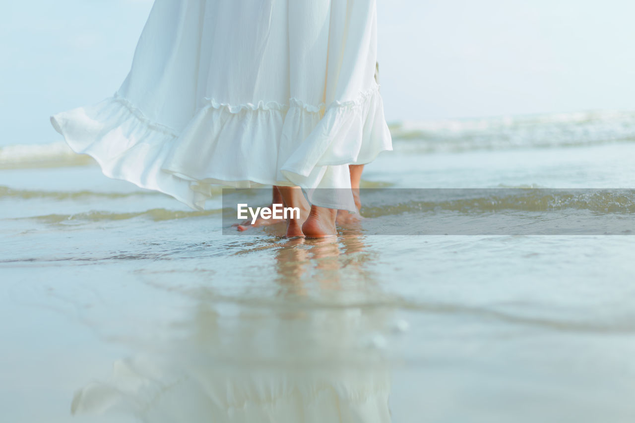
please estimate depth for the ruffled dress hem
Answer:
Estimated at 1.35 metres.
what is distance of the point at (322, 74) to the camera
Answer:
I'd estimate 1.35 metres.
How far away does the point at (197, 17) sit from the point where this was shot?
Answer:
I'd estimate 1.44 metres.
Distance of the point at (258, 49) from the lens?
Answer:
The point at (258, 49) sits about 1.37 metres away.
i need the depth for the point at (265, 81)
Answer:
Roughly 1.37 metres.
